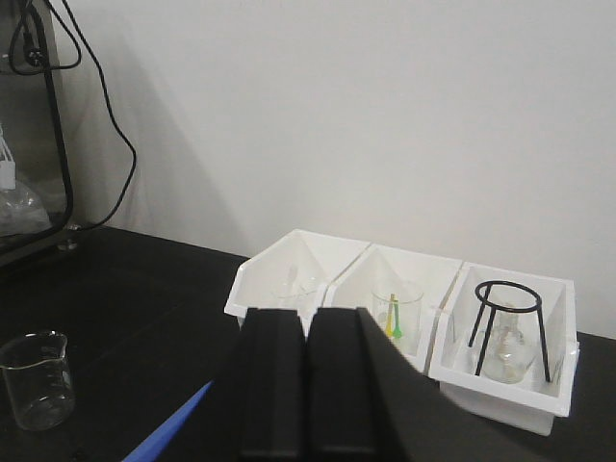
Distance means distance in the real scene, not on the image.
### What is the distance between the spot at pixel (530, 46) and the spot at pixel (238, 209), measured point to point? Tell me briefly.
Best guess: 25.2in.

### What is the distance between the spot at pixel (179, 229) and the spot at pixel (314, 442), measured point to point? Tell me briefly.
Best guess: 44.6in.

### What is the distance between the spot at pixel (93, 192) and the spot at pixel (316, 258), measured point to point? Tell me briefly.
Best guess: 27.6in.

